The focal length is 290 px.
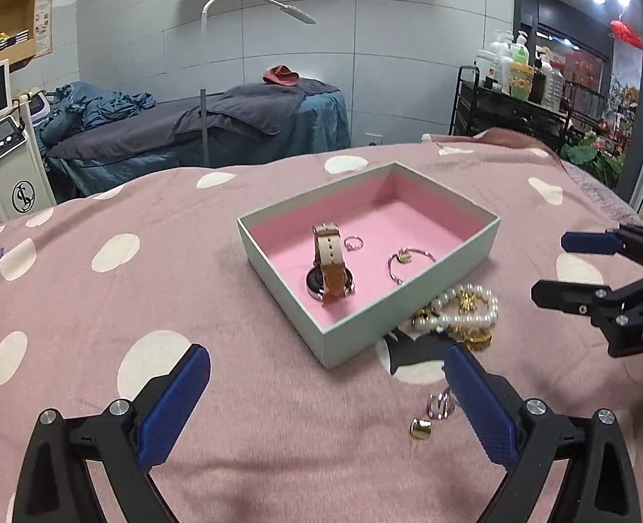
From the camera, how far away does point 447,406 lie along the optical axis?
0.531ft

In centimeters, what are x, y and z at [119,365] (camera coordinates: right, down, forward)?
(-15.8, 8.1, 17.9)

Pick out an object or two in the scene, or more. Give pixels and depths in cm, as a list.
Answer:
- pink-lined box (365,323): 18.3 cm

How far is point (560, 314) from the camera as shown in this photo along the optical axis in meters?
0.196

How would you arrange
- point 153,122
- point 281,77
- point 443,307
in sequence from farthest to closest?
point 153,122 > point 281,77 > point 443,307

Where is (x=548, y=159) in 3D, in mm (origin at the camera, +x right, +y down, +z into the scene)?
(455, -205, 431)

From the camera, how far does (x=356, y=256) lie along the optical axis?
0.928 feet

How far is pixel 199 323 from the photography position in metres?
0.217

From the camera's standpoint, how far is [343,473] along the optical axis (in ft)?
0.436

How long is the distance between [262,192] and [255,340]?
9.17 inches

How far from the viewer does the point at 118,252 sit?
0.954 ft

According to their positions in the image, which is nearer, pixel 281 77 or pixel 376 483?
pixel 376 483

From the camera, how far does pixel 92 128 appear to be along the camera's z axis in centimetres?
114.8

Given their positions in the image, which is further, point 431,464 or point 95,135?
point 95,135

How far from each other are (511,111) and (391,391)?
92.8 centimetres

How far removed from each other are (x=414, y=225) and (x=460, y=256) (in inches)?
4.08

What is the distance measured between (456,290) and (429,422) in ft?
0.394

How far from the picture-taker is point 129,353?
18.9 cm
